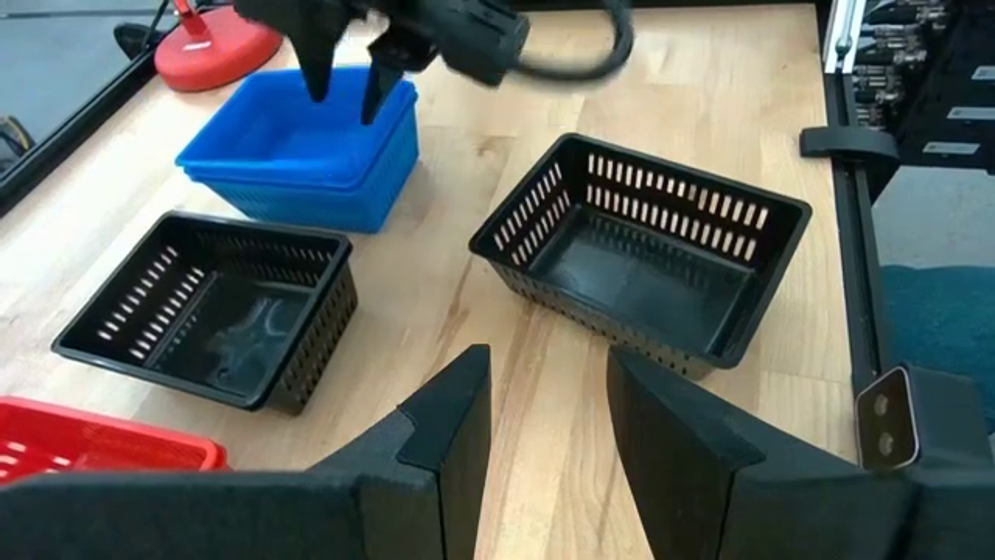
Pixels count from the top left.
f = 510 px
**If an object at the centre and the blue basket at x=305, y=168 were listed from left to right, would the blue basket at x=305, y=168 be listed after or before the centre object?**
Before.

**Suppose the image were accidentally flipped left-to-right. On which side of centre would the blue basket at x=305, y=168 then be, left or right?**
Right.

